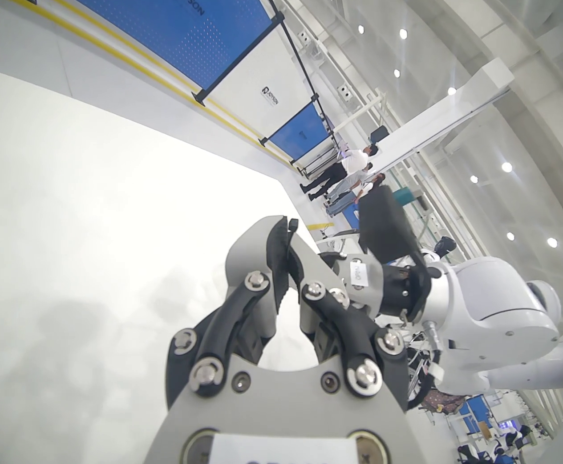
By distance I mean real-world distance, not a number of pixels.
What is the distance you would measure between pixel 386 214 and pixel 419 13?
4.906 meters

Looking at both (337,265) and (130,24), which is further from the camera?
(130,24)

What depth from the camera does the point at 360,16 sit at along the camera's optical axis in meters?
4.171

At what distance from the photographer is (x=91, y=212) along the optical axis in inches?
8.81

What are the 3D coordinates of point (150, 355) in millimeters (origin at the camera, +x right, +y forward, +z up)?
(-128, 202, -121)

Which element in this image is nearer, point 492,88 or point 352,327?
point 352,327

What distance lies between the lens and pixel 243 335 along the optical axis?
78 millimetres

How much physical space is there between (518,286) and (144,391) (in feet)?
1.212

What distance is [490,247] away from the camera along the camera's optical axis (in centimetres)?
435.9

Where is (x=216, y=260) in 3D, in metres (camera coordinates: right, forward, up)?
(-0.105, 0.347, -0.047)

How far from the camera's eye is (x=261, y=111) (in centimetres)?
286.2

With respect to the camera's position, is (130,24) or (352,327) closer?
(352,327)

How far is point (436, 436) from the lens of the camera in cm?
282.5

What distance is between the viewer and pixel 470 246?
15.417ft

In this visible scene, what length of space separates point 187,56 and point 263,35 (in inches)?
27.20

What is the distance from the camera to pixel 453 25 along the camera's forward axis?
263.0cm

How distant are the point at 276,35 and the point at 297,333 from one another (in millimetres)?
2639
